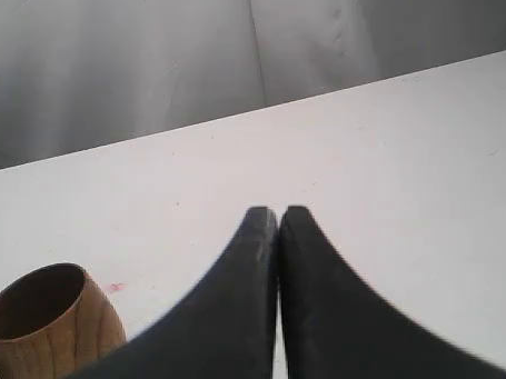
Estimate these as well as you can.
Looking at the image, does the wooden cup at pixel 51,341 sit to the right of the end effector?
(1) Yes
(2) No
2
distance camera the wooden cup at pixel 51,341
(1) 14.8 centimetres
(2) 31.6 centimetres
2
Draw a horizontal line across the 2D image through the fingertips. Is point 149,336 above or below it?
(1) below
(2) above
1
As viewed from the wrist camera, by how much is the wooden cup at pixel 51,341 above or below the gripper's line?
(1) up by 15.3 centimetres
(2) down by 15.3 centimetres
2
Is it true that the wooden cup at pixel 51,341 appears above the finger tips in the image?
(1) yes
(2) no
2
